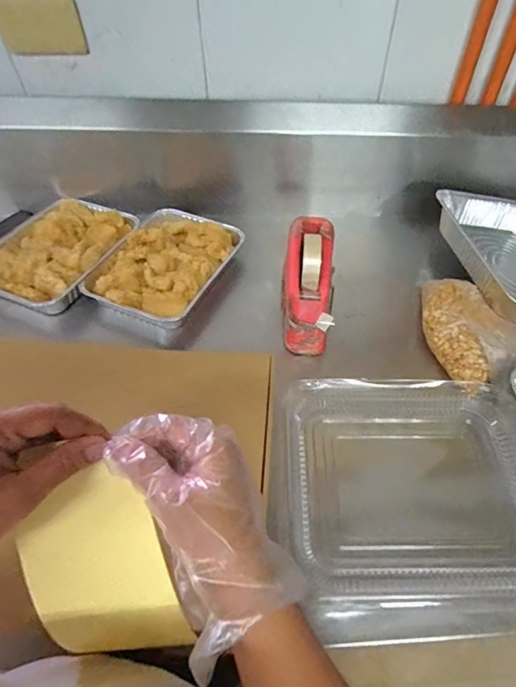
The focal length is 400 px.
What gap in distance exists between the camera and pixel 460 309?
590mm

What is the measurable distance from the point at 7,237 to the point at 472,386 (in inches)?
31.26

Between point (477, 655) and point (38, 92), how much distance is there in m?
1.640

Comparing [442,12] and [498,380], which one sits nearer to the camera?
[498,380]

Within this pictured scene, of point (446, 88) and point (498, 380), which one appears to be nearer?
point (498, 380)

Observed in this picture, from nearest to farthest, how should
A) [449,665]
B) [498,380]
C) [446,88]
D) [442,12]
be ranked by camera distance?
[498,380] < [442,12] < [446,88] < [449,665]

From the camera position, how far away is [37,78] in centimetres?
69.8

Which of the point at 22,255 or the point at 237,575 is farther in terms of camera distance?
the point at 22,255

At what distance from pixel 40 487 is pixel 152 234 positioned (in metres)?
0.558

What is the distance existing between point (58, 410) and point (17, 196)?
0.733 m

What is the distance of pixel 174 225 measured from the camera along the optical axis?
0.759m

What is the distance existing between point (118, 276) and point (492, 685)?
1384 millimetres

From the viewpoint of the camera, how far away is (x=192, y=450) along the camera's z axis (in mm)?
266

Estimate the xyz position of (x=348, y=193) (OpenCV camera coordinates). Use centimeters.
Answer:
(18.3, -29.5, 80.1)

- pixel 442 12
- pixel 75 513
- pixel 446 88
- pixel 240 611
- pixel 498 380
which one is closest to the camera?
pixel 240 611

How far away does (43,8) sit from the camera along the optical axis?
1.923 ft

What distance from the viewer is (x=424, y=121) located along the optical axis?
72.1cm

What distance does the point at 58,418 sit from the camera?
26.2 centimetres

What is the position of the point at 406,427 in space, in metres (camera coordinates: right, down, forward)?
(0.202, 0.114, 0.525)

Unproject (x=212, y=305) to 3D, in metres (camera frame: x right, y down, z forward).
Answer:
(-0.074, -0.063, 0.699)

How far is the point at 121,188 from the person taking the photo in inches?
33.65

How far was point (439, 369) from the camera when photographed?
0.600 meters

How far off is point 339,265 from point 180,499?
0.739 metres
